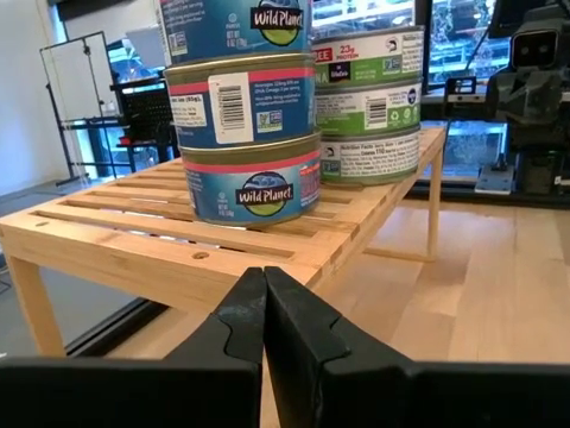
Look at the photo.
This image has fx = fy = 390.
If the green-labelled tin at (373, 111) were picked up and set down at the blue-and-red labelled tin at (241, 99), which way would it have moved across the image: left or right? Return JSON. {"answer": "left"}
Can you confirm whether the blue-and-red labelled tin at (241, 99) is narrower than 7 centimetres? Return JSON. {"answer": true}
